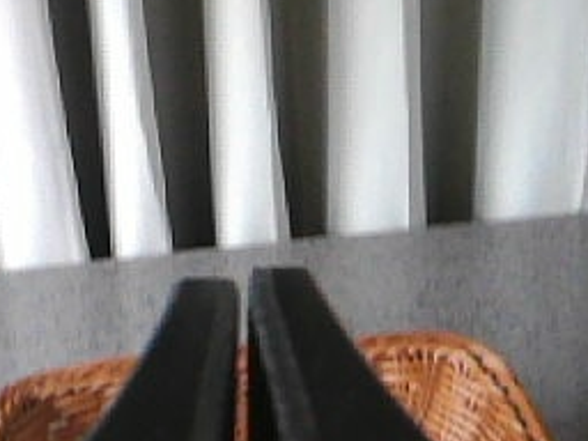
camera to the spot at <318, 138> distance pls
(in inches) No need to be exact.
30 inches.
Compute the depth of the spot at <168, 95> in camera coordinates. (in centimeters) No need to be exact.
73 centimeters.
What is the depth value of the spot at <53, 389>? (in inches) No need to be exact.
22 inches.
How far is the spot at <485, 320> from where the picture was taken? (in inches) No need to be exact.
27 inches.
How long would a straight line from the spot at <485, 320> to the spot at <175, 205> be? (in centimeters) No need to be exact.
22 centimeters.
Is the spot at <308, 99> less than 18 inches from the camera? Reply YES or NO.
NO.
